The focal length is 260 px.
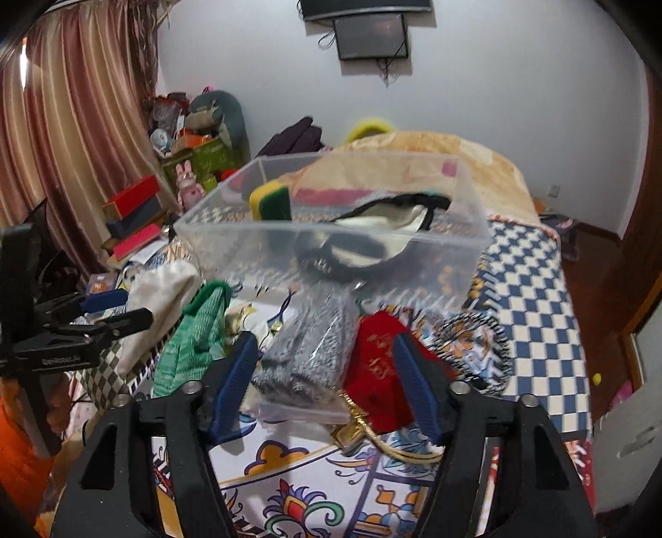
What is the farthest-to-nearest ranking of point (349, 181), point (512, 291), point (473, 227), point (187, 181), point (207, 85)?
point (207, 85), point (187, 181), point (349, 181), point (512, 291), point (473, 227)

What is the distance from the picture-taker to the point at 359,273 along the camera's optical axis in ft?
0.597

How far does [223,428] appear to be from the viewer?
0.205ft

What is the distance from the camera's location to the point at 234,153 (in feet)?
5.294

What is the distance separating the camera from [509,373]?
135 millimetres

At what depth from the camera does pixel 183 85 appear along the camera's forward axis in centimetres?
141.8

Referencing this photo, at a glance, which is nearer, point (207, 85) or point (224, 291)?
point (224, 291)

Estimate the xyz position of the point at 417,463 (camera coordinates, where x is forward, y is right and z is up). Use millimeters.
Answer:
(111, 54, -109)

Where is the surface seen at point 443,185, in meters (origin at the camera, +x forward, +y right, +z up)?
(0.252, 0.135, 0.100)

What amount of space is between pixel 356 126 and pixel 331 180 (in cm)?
137.4

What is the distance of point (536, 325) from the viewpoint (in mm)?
153

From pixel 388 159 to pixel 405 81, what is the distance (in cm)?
134.9

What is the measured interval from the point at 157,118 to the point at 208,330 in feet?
7.146

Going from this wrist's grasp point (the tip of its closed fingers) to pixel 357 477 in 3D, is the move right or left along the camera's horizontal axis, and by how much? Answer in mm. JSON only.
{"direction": "right", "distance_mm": 18}

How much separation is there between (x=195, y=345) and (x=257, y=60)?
6.057 feet

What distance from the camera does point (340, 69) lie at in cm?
116.0

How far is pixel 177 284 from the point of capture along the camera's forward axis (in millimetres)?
212

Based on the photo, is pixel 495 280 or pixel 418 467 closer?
pixel 418 467

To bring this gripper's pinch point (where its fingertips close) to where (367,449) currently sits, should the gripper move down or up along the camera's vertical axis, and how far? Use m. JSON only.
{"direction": "down", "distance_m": 0.066}

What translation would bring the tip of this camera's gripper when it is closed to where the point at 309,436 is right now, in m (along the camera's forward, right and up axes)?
(0.006, -0.010, -0.063)

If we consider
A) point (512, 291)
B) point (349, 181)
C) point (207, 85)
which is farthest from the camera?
point (207, 85)

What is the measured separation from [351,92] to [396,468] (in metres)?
1.664

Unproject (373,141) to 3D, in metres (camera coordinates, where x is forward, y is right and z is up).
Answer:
(0.765, 0.170, 0.447)

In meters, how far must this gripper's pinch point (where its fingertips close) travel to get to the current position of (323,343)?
0.006

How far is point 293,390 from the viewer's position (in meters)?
0.123

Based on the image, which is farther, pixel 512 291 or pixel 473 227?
pixel 512 291

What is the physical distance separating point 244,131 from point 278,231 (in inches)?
69.02
